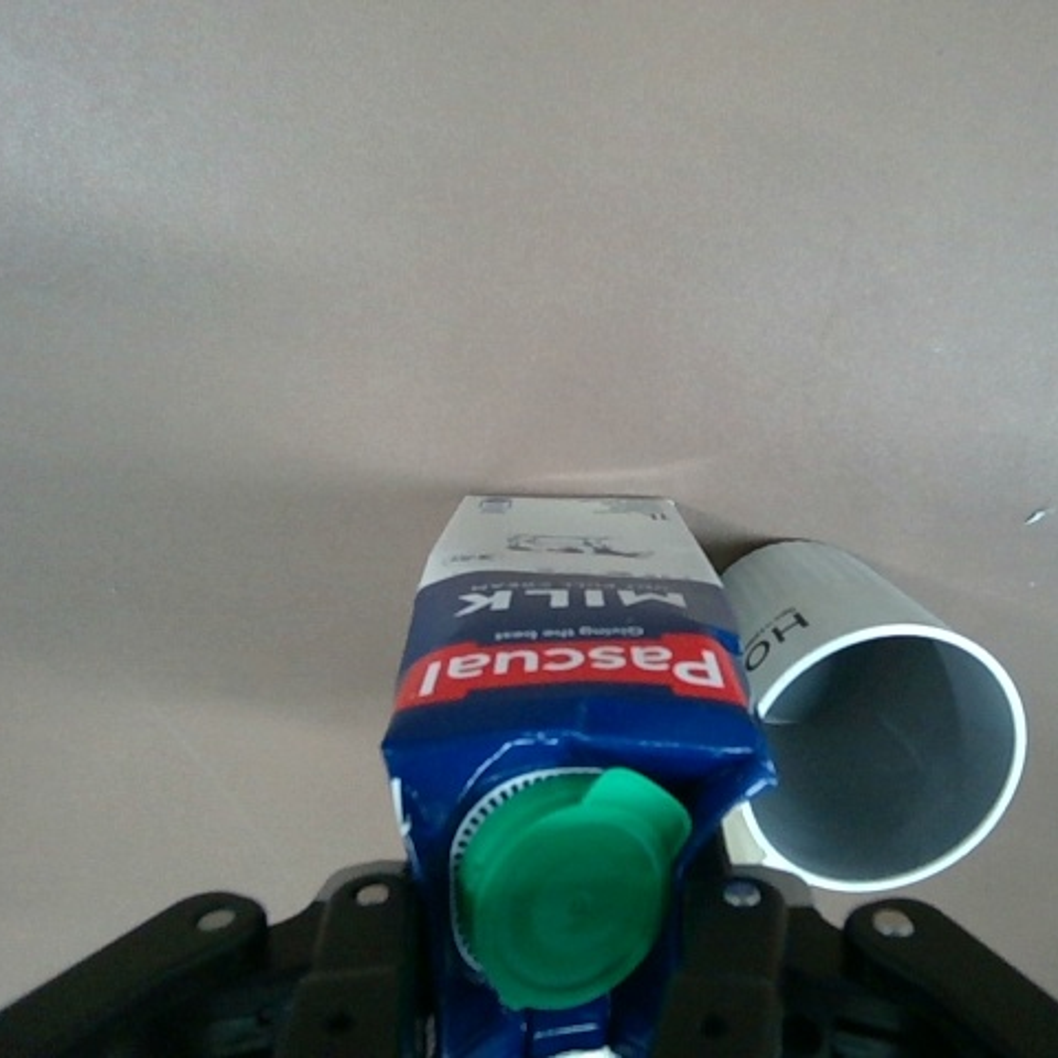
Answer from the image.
Pick the item nearer the photo's left edge: the cup or the green cap at (565, 869)?
the green cap

To get the green cap at (565, 869) sharp after focusing on the cup, would the focus have to move farther out?
no

Would it be a mistake to say the cup is farther from the camera than the green cap at (565, 869)?
no

If you scanned the image starting at its left edge, which would you reach last, the cup or the green cap at (565, 869)?
the cup

